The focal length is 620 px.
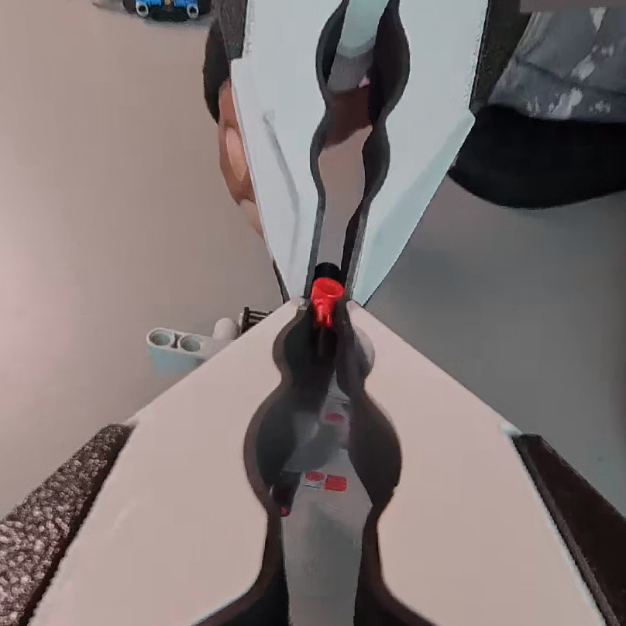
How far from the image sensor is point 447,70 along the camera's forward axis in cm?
17.1

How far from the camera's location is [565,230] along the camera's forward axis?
0.34 m

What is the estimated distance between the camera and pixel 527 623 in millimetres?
64

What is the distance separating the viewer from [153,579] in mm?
70

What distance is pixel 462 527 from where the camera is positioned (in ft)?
0.25

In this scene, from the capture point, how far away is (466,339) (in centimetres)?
28.4

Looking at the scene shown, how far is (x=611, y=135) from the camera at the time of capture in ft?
1.23

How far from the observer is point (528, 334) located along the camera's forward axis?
29.0 centimetres
